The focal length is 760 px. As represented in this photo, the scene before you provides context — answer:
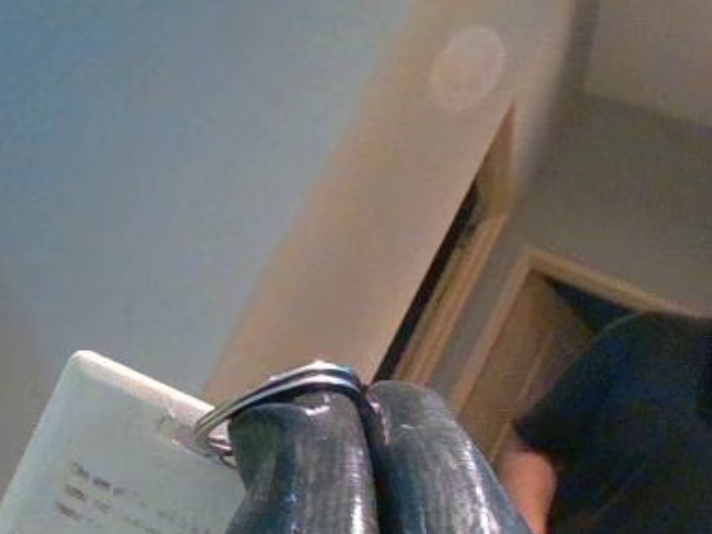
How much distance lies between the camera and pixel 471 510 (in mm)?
66

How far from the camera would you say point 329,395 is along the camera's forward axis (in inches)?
3.42

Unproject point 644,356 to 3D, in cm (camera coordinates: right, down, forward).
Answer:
(37.1, 11.9, 100.1)

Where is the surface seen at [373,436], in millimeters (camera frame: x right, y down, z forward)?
(2, 18, 80)

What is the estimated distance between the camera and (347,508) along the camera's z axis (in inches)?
2.57

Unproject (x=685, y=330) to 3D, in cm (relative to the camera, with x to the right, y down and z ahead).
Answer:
(42.4, 8.5, 100.9)

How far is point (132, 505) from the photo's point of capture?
4.39 inches

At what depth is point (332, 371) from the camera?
0.310 feet

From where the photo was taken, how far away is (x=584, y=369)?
101.8 centimetres

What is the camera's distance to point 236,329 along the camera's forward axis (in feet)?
3.249

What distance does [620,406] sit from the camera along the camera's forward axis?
98.2 centimetres

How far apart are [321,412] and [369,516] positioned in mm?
16

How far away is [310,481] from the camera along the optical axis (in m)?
0.067
